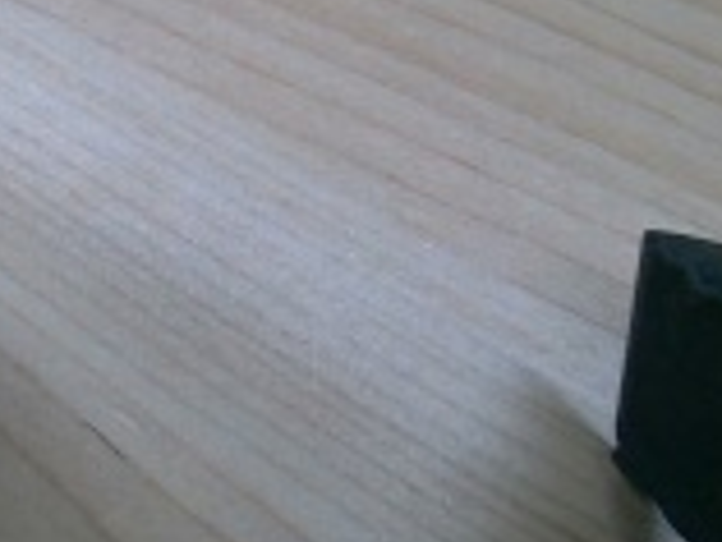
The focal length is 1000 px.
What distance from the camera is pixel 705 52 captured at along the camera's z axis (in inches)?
5.64

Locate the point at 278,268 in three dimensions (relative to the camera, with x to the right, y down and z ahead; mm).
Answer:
(-10, 0, 116)

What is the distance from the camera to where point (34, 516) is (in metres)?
0.097

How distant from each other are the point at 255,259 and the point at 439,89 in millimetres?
35

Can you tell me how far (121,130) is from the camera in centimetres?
12.0

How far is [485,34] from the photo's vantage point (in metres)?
0.138

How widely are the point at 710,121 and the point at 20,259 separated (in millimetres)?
89

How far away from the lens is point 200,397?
107mm

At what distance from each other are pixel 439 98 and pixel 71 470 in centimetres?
6.6

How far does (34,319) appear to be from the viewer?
0.107 m

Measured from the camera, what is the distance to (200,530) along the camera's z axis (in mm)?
100

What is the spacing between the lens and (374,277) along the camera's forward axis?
0.118 meters

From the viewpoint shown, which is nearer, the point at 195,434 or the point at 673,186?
the point at 195,434

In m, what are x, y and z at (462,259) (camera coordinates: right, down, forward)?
(0.011, -0.001, 0.121)

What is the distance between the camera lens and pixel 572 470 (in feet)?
0.366

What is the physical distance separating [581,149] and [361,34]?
0.104 ft

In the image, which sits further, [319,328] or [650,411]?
[319,328]

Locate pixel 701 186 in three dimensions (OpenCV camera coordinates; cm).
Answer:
(4.1, -1.1, 13.3)

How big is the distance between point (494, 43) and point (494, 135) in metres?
0.015

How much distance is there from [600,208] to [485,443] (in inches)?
1.37
